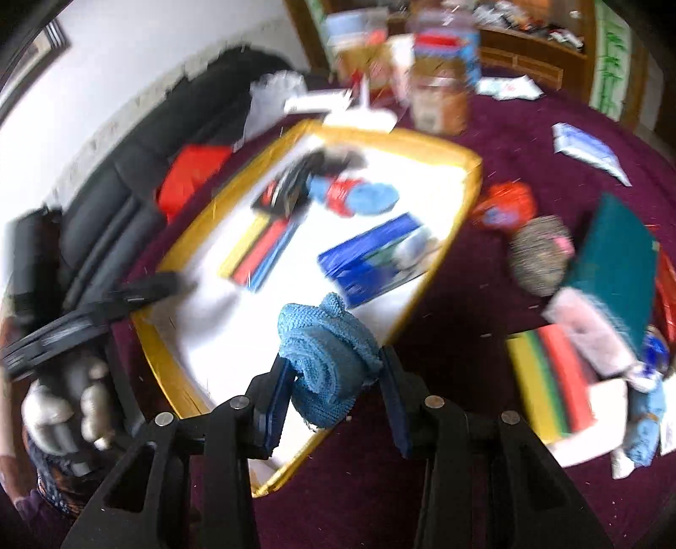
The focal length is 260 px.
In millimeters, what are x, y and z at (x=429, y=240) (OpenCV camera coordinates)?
(64, -31, 170)

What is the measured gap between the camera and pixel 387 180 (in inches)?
9.88

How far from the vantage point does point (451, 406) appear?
0.07 metres

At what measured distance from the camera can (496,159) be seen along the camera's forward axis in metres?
0.24

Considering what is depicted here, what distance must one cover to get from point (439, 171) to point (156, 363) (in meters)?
0.33

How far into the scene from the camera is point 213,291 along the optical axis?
249mm

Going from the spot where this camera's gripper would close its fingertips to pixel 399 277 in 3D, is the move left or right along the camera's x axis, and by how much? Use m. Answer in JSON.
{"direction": "right", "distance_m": 0.043}

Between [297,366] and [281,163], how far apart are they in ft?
0.91

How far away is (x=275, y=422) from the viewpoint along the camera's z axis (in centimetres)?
7.3

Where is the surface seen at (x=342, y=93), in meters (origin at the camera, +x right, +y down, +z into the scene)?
(0.009, -0.335, 0.367)

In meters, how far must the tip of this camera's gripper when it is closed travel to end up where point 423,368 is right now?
0.08

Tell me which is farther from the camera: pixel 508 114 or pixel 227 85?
pixel 227 85

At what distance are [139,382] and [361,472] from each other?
0.26 m

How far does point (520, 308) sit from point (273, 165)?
308 mm

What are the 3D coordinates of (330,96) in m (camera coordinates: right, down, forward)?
(-0.012, -0.335, 0.374)

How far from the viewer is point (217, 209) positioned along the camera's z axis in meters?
0.27

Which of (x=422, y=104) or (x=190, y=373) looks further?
(x=422, y=104)

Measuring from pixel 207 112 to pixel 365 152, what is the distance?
1081 mm

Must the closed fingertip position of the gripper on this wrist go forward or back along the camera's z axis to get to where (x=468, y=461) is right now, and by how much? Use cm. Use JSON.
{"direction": "back", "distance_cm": 8.2}

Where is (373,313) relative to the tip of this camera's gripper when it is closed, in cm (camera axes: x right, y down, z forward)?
(2.7, -1.4, 6.7)

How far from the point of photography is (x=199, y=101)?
84.6 cm

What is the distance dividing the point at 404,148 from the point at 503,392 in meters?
0.24

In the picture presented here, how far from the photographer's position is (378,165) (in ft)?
0.86

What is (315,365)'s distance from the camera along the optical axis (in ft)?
0.31

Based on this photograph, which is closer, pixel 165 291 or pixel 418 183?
pixel 165 291

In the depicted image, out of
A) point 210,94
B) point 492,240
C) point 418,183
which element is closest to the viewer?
point 492,240

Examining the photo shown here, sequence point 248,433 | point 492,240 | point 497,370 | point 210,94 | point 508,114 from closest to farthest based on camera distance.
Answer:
point 248,433, point 497,370, point 492,240, point 508,114, point 210,94
